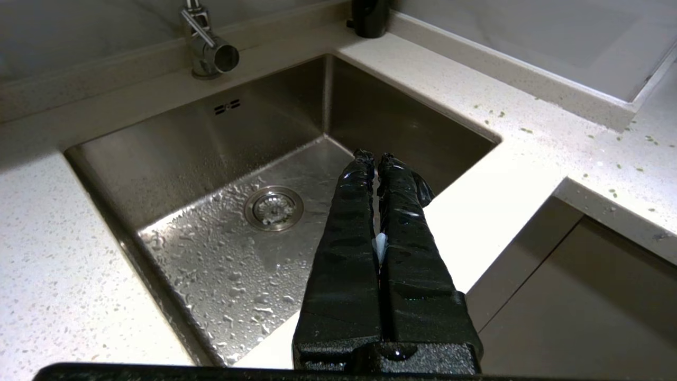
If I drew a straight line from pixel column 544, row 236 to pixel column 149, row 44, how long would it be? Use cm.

70.8 centimeters

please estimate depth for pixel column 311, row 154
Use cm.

78.0 centimeters

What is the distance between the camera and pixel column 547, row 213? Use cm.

53.2 centimeters

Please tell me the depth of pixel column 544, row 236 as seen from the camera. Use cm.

55.8 centimeters

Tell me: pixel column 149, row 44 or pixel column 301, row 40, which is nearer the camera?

Pixel column 149, row 44

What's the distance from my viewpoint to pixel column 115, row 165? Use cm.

51.2 centimeters

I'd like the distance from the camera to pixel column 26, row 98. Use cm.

48.4 centimeters

